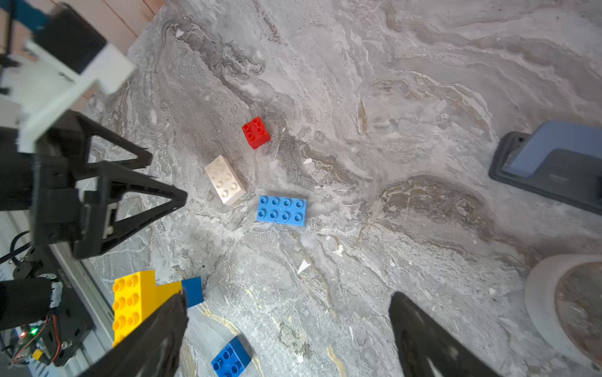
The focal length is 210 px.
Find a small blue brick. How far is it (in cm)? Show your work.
Position in the image: (279, 210)
Edges: (258, 207), (305, 213)
Apparent size = sqrt((305 - 258)^2 + (213 - 207)^2) = 47 px
Physical size ≈ 6.5 cm
Distance from the camera = focal length * physical size / apparent size = 210 * 6.5 / 47 = 29.0 cm
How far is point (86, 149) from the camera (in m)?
0.17
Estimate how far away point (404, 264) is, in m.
0.25
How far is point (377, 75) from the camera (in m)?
0.32
